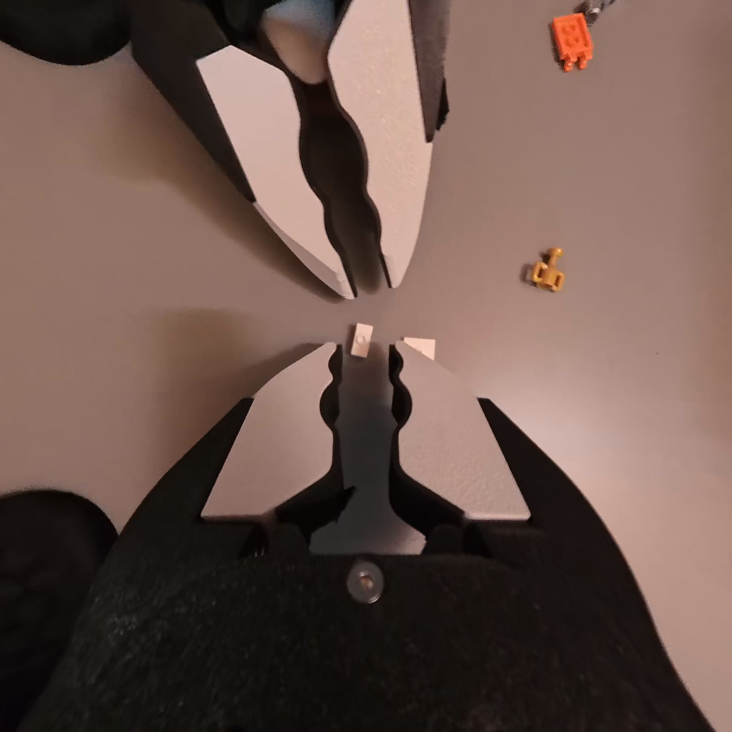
The camera is separated from the point at [542, 507] by 0.06 metres.
The point at [384, 610] lies at roughly 0.05 metres from the camera.
The range from the camera to the point at [697, 336] is 0.16 metres.
From where the picture was taken, the point at [127, 459] is about 0.16 metres away.
